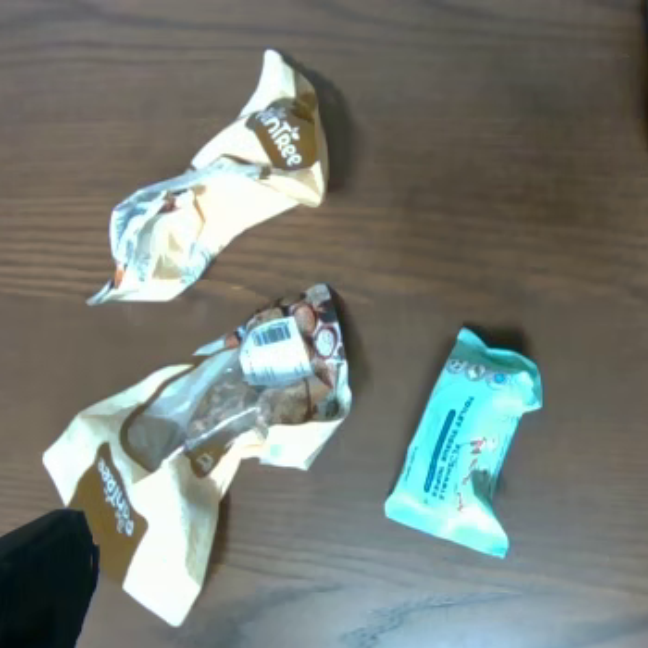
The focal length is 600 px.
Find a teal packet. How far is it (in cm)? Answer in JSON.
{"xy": [487, 391], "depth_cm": 33.9}
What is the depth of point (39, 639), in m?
0.086
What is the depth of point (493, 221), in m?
0.409
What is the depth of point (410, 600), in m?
0.366
